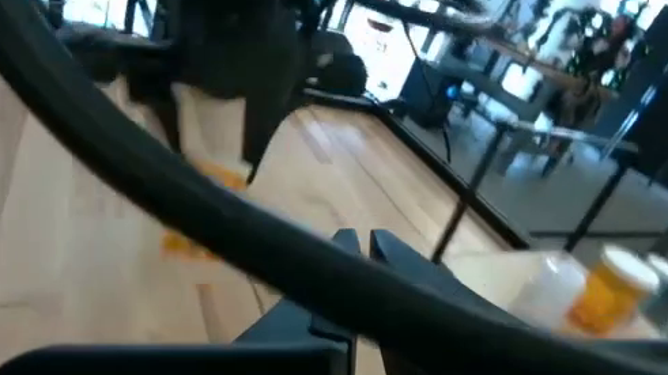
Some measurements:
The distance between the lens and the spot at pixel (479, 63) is 386.9cm.
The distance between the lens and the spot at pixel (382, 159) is 67.7cm.
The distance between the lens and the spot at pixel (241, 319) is 32.5cm.
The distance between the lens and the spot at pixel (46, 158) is 40.6cm.
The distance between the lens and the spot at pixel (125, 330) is 28.6cm.
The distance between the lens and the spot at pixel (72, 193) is 37.8cm.
